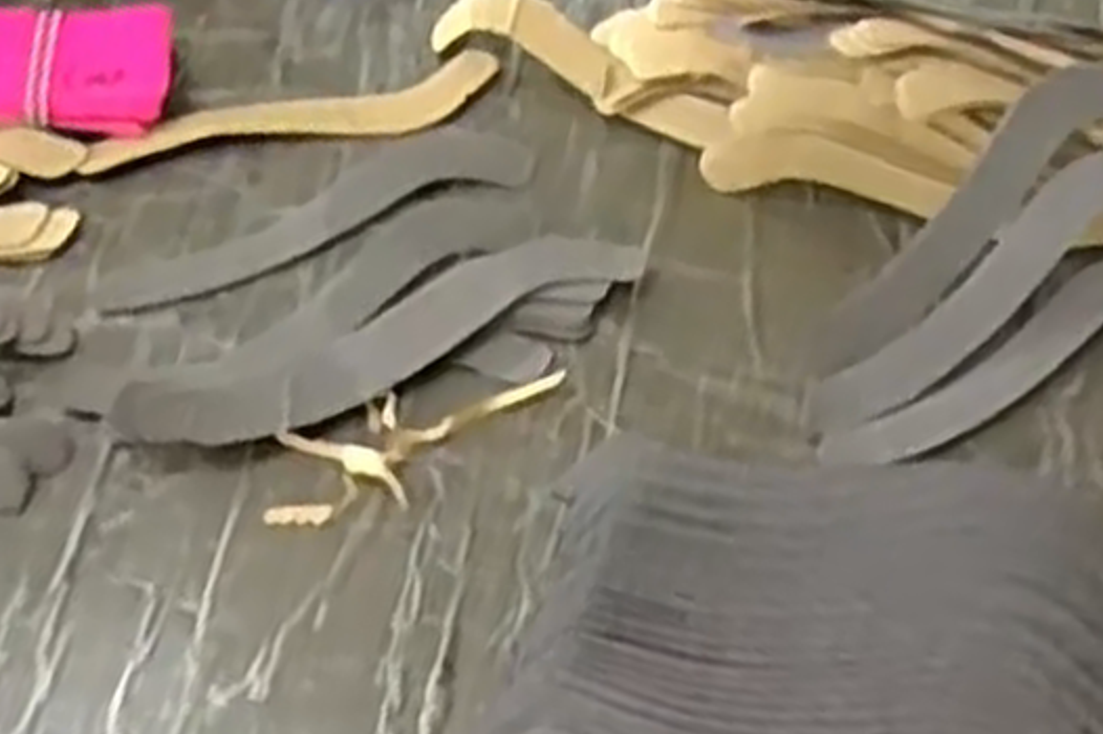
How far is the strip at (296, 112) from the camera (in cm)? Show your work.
Edges: (78, 173), (495, 78)
True size ≈ 15.2 cm
Size in pixels = √((495 - 78)² + (173 - 78)²) = 428 px
Focal length ≈ 1580 px
Distance = focal length × true size / size in pixels = 1580 × 15.2 / 428 = 56.1 cm
